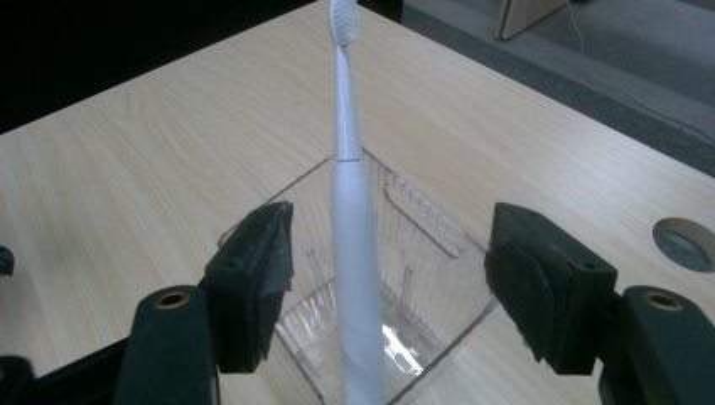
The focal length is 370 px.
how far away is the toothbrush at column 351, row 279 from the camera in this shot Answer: 18.9 cm
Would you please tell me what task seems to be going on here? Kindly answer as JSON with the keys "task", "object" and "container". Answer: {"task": "gripping a toothbrush, or placing it in or taking it out of a container", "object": "white electric toothbrush", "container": "clear plastic container"}
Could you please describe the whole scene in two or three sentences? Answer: A white electric toothbrush is upright in front of the camera, between two dark gripper jaws, with a clear plastic container behind it on a light wood-grain table. The table has a round hole near its right side. Beyond the table there is a grey floor with a thin cable on it, and a black area at the upper left.
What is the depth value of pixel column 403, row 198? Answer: 18.8 cm
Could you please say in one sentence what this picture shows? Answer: The picture shows a white electric toothbrush between the open dark jaws of a gripper, with a clear plastic container on a light wooden table.
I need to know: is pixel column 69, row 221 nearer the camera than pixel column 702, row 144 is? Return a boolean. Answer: true
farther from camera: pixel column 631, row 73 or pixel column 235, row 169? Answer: pixel column 631, row 73
